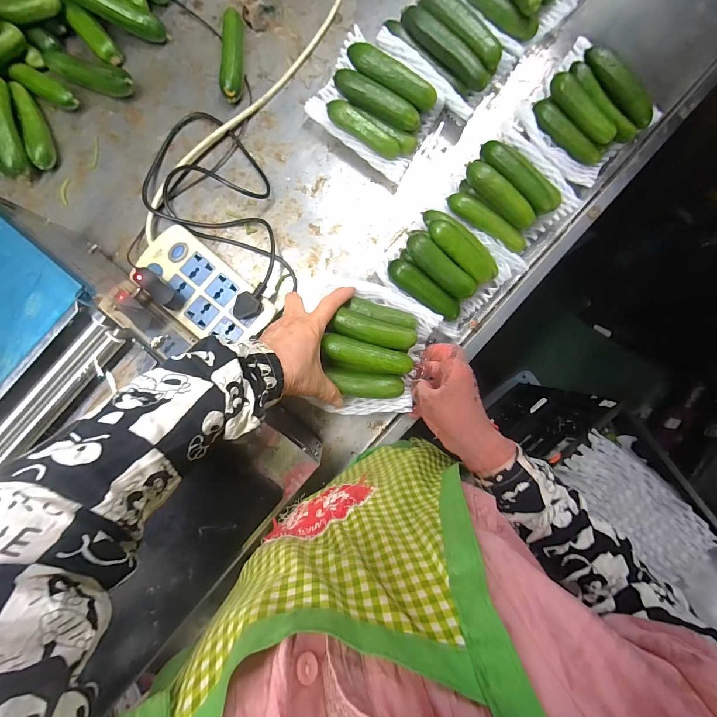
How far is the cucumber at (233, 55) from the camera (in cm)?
44.6
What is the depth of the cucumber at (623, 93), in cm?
43.1
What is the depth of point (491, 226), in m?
0.428
